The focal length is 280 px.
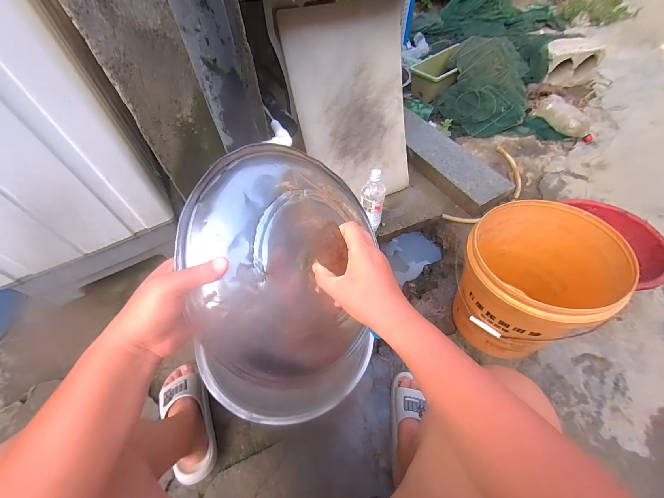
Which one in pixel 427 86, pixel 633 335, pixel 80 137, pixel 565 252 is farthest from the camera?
pixel 427 86

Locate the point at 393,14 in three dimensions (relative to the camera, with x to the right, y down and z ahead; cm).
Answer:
(17.5, -66.2, 78.7)

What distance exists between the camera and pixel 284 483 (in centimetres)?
66.2

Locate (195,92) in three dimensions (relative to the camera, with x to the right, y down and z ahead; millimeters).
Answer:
(-284, -325, 578)

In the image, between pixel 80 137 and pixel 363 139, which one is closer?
pixel 80 137

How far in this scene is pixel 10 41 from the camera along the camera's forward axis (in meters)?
0.49

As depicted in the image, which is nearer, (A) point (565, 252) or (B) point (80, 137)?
(B) point (80, 137)

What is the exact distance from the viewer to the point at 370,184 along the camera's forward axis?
2.534 ft

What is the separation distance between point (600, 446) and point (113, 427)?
104.1 cm

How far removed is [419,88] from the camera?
5.471 ft

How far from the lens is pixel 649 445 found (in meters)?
0.71

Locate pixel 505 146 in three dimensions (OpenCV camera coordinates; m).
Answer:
(0.918, -0.543, 1.475)

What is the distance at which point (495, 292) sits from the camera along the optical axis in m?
0.62

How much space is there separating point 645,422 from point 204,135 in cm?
133.6

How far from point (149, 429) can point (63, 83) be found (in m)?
0.75

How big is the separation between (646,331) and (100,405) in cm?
137.0

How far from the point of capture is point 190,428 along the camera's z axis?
0.67 m

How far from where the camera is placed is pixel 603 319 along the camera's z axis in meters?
0.56

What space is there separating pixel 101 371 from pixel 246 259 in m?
0.16

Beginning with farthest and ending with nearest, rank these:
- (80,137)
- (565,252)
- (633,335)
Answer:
(633,335), (565,252), (80,137)

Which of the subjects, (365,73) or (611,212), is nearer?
(365,73)

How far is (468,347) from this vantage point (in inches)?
35.36

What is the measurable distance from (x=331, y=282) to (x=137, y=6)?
548mm
